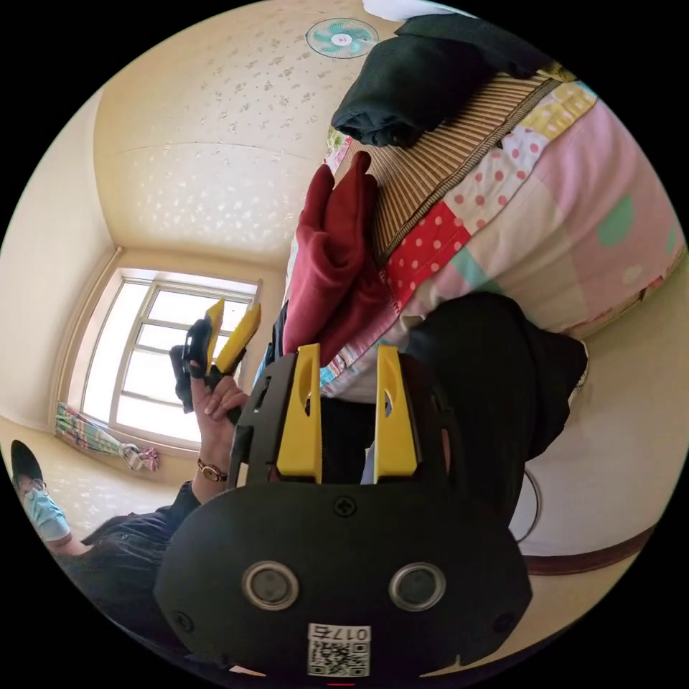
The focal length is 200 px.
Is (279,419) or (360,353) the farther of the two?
(360,353)

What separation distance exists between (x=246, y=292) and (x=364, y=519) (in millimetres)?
2771

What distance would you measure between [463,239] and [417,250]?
0.052 m

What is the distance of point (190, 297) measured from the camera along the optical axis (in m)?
2.147

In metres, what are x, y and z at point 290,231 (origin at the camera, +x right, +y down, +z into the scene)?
(-0.590, -1.304, 1.950)

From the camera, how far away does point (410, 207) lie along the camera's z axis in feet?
0.633

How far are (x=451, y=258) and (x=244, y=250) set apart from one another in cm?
263.8

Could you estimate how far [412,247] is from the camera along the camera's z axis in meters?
0.193

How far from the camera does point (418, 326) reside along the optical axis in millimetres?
227

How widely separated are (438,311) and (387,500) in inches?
7.78

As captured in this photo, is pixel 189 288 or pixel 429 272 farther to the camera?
pixel 189 288

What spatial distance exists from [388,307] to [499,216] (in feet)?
0.533

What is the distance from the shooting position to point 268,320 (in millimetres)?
2136

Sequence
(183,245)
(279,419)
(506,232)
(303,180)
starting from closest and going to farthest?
(279,419) < (506,232) < (303,180) < (183,245)

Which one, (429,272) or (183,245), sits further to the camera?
(183,245)

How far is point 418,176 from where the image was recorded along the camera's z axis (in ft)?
0.607

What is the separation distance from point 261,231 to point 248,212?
273mm

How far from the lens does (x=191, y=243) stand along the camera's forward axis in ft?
6.181

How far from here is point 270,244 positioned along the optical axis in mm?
2095

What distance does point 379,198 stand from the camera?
282 millimetres

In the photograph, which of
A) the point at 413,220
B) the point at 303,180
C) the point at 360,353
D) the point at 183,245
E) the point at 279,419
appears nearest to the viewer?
the point at 279,419

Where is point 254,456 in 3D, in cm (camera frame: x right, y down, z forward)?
(-3.1, 3.7, 6.0)

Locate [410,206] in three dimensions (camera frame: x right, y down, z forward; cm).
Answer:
(7.9, -16.7, 19.1)
